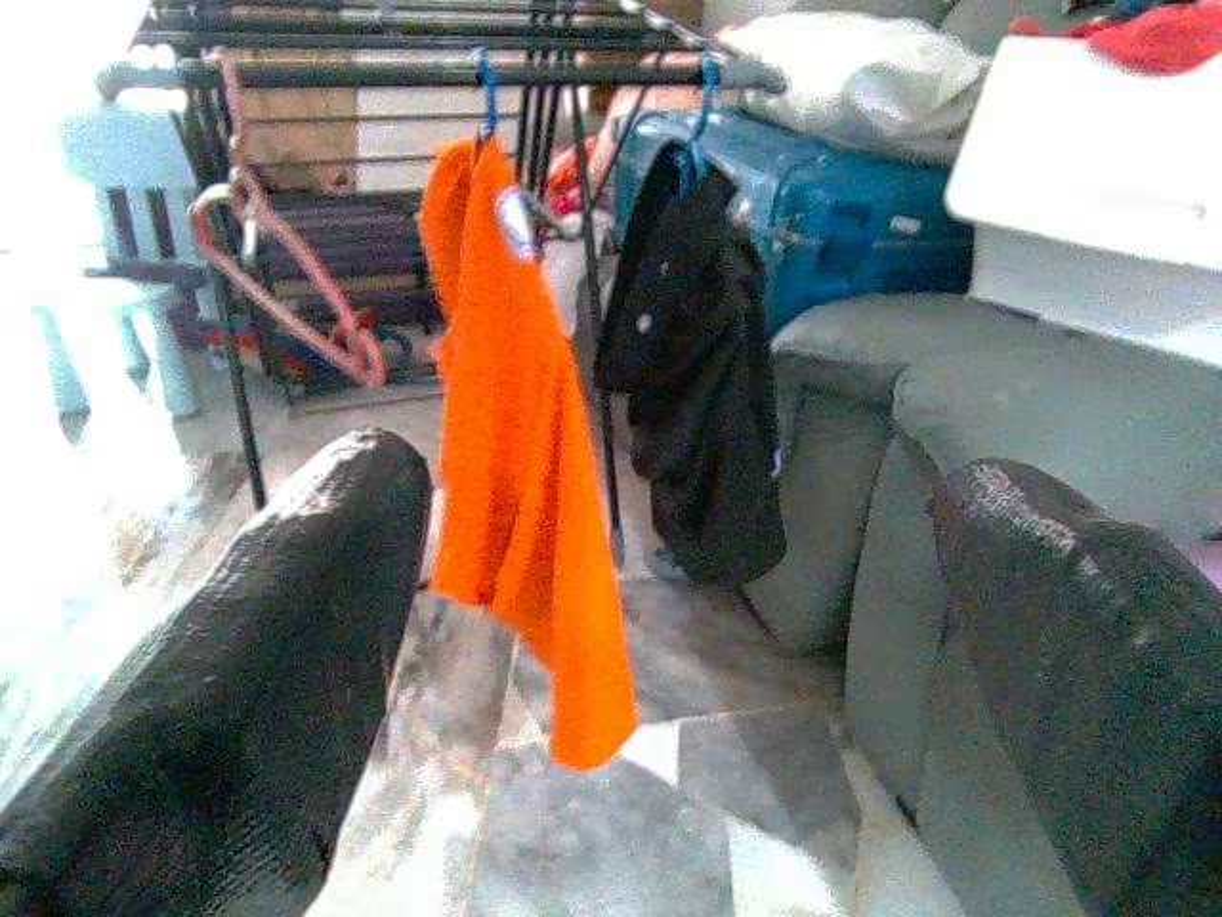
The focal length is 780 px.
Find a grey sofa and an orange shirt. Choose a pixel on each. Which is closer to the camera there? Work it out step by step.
Grey sofa: at (900, 478), depth ≈ 81.3 cm
Orange shirt: at (514, 438), depth ≈ 64.3 cm
Comparison: 64.3 < 81.3
Closer to the camera: orange shirt
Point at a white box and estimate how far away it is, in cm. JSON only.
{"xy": [1087, 174], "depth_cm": 81.7}
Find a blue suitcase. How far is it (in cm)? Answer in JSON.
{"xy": [839, 211], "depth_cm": 93.5}
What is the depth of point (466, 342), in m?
0.632
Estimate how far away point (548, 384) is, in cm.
59.0
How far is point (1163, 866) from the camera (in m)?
0.064
